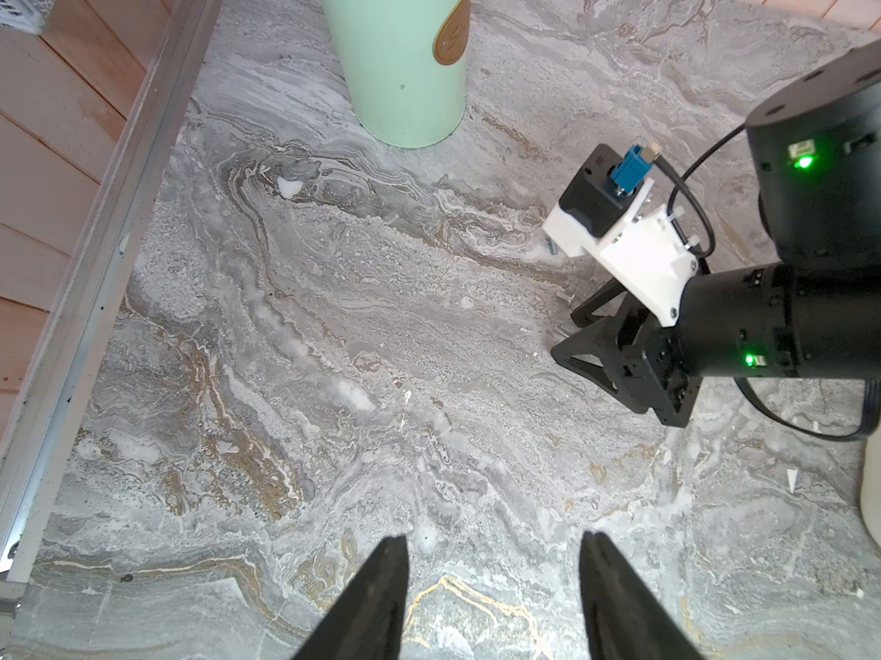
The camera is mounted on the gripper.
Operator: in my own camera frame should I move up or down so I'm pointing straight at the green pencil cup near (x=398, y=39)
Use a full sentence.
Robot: For the jaws to point directly at the green pencil cup near (x=398, y=39), the camera frame direction is up.
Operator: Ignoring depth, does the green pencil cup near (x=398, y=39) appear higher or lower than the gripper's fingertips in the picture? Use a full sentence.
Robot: The green pencil cup near (x=398, y=39) is higher in the picture.
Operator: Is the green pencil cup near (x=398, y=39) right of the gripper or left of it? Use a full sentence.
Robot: Relative to the end effector, the green pencil cup near (x=398, y=39) falls on the left.
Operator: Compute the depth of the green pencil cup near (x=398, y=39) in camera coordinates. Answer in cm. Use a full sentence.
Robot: From where the picture was taken, the green pencil cup near (x=398, y=39) is about 25 centimeters away.
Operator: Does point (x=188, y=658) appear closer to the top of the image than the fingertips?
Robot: No.
